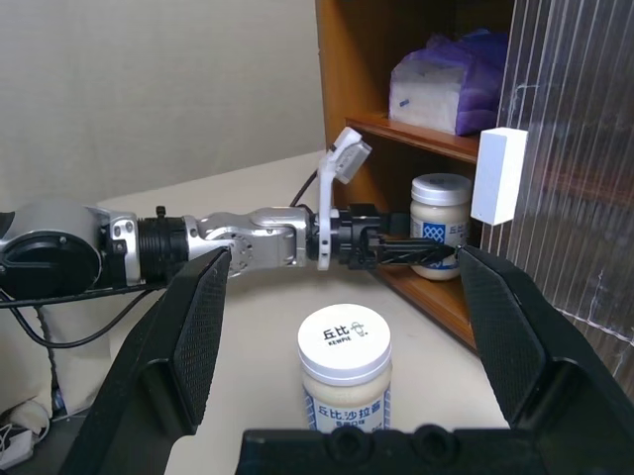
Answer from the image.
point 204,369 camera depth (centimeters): 8.3
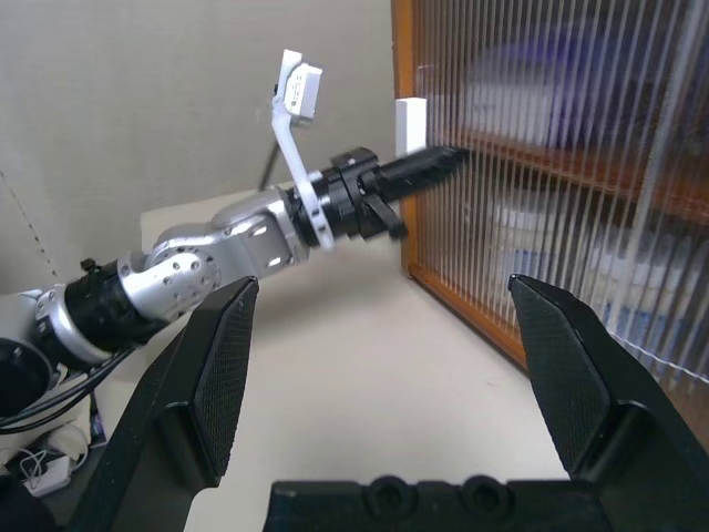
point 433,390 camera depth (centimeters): 33.1
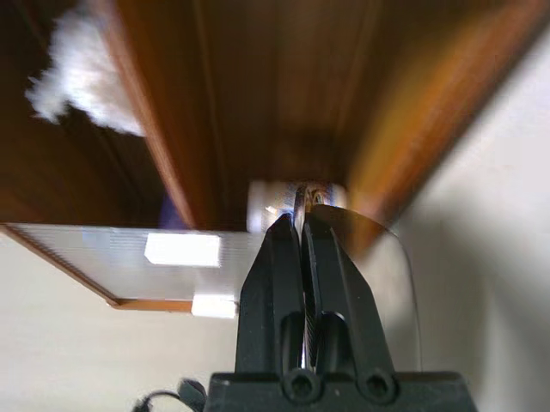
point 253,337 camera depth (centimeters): 6.9
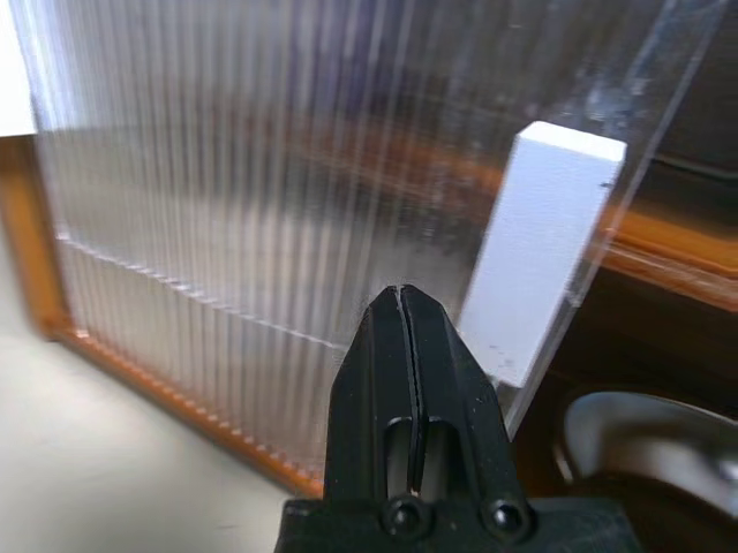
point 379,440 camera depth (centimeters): 6.6
